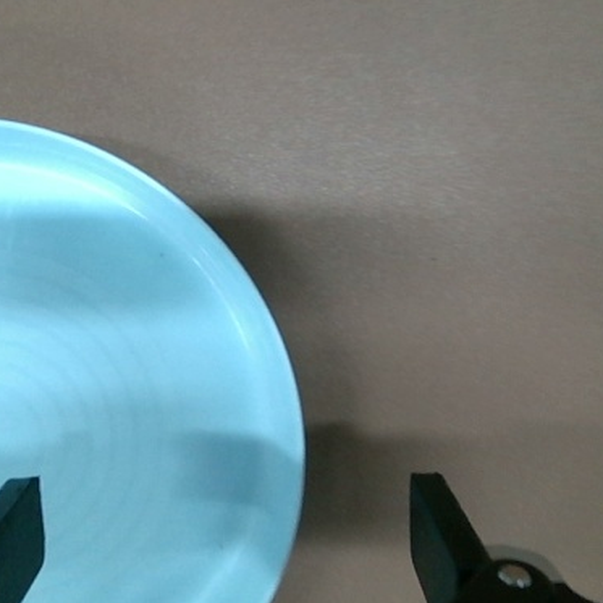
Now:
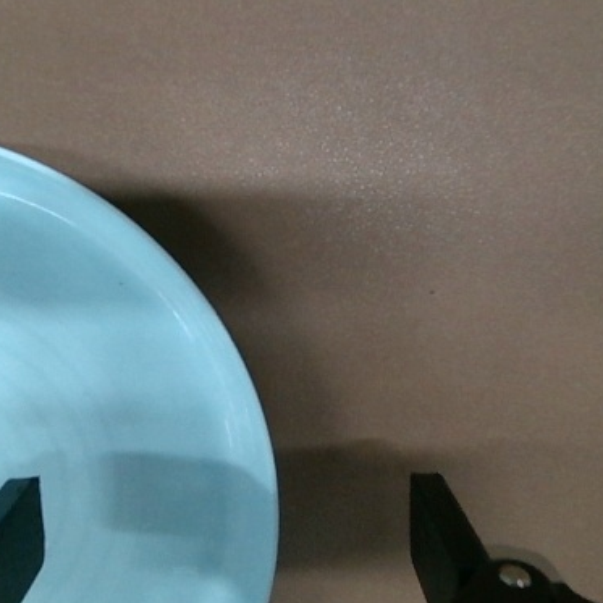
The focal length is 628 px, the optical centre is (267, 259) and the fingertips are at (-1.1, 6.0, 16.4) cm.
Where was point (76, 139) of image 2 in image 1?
[121, 128]
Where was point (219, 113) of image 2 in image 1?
[245, 105]
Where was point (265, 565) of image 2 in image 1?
[287, 532]
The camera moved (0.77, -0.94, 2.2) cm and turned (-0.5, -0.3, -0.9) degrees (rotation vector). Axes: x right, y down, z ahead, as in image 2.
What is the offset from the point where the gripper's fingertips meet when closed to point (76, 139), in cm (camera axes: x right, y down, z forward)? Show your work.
Same point in image 1: (121, 128)
Lens distortion: small
With the camera's turn undone = (121, 128) rotated by (0.5, 0.3, 0.9) degrees = (126, 120)
Parallax in x = 126 - 76 = 50 px
Pixels from centre = 126 - 267 = -141 px
Depth = (focal length * move right - pixels from centre * move ahead) / parallax = (628 * 0.77 - (-141) * 2.2) / 50 = (483.56 - (-310.2)) / 50 = 793.76 / 50 = 15.9 cm
Right of the camera = (x - centre x) * depth / focal length = (76 - 267) * 15.9 / 628 = -4.8 cm
Down from the camera = (y - centre y) * depth / focal length = (139 - 259) * 15.9 / 628 = -3.0 cm
From the fingertips = (right, down, depth) - fingertips = (-4.8, -3.0, 15.9) - (-1.1, 6.0, 16.4) = (-3.7, -9.0, -0.5) cm
Between the fingers? no
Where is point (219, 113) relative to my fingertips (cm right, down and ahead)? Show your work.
Same point in image 1: (245, 105)
Lens distortion: small
With the camera's turn undone = (245, 105) rotated by (0.5, 0.3, 0.9) degrees = (251, 99)
Parallax in x = 251 - 219 = 32 px
Pixels from centre = 251 - 267 = -16 px
Depth = (focal length * move right - pixels from centre * move ahead) / parallax = (628 * 0.77 - (-16) * 2.2) / 32 = (483.56 - (-35.2)) / 32 = 518.76 / 32 = 16.2 cm
Right of the camera = (x - centre x) * depth / focal length = (219 - 267) * 16.2 / 628 = -1.2 cm
Down from the camera = (y - centre y) * depth / focal length = (113 - 259) * 16.2 / 628 = -3.8 cm
From the fingertips = (right, down, depth) - fingertips = (-1.2, -3.8, 16.2) - (-1.1, 6.0, 16.4) = (-0.1, -9.8, -0.2) cm
Between the fingers? no
